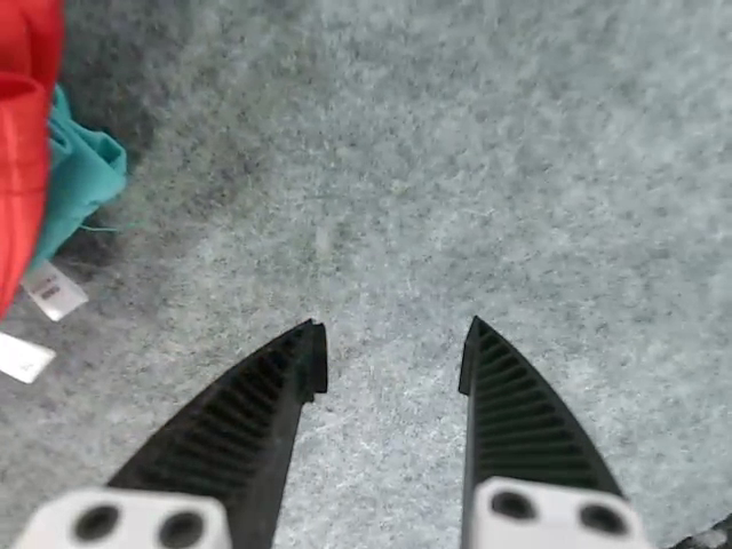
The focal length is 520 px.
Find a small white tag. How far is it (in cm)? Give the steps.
Pixel: (54, 292)
Edge pixels: (38, 306), (66, 277)
Size in the image = √((66 − 38)² + (306 − 277)²) = 40 px
Actual size ≈ 1.1 cm
Distance from the camera = focal length × actual size ÷ size in the image = 520 × 1.1 ÷ 40 = 14.3 cm
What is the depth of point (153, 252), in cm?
15.4
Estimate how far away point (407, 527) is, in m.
0.200
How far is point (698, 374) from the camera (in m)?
0.168
